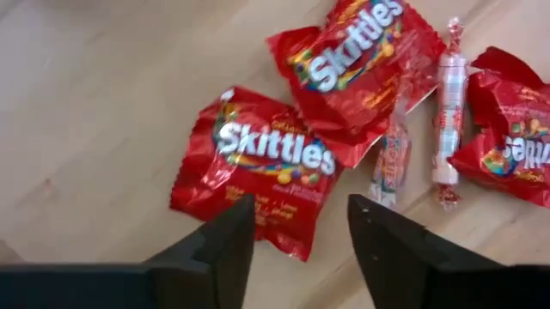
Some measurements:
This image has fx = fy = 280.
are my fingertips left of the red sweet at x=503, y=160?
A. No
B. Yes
B.
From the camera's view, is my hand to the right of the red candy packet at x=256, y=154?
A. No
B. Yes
B.
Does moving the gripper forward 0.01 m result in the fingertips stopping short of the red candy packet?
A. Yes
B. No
A.
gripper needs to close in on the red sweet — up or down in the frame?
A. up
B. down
A.
